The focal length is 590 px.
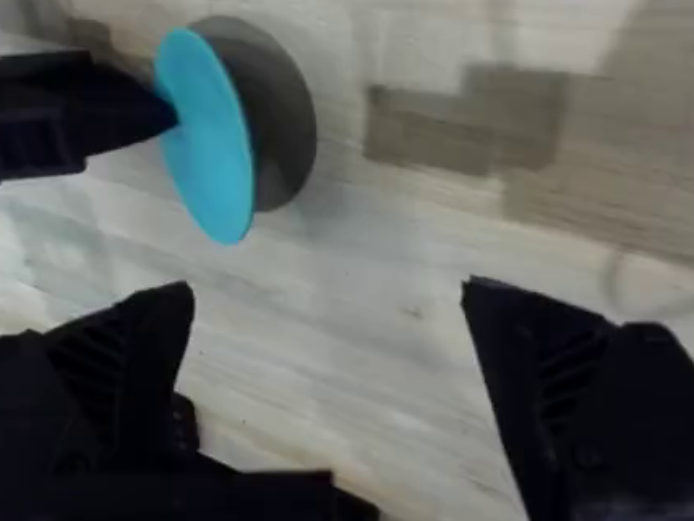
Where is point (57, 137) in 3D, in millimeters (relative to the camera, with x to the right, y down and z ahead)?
(-144, -62, 289)

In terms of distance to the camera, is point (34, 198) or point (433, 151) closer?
point (433, 151)

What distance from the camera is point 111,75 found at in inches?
13.35

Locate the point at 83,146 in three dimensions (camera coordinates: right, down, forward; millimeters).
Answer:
(-136, -59, 299)

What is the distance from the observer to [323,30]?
0.284m

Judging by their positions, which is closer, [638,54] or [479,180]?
[638,54]

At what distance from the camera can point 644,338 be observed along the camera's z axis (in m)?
0.146

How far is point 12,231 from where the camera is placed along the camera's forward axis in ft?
1.606

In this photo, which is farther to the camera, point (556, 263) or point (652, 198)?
point (556, 263)

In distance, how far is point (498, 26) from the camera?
25.2 centimetres

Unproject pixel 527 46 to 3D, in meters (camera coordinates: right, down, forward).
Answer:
(0.076, -0.090, 0.251)

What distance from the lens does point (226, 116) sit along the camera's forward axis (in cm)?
29.1

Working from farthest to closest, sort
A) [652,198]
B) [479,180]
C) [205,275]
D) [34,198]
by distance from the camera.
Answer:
[34,198] → [205,275] → [479,180] → [652,198]

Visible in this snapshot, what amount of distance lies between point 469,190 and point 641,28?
99 millimetres

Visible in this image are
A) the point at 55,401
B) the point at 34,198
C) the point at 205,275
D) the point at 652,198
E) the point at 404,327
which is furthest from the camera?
the point at 34,198

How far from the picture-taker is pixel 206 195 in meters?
0.336

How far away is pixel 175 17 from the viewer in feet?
1.035

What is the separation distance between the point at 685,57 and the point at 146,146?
0.963ft

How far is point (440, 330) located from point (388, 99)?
137mm

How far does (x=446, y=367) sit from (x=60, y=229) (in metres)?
0.314

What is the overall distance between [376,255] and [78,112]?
0.174 m

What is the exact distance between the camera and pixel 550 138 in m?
0.266
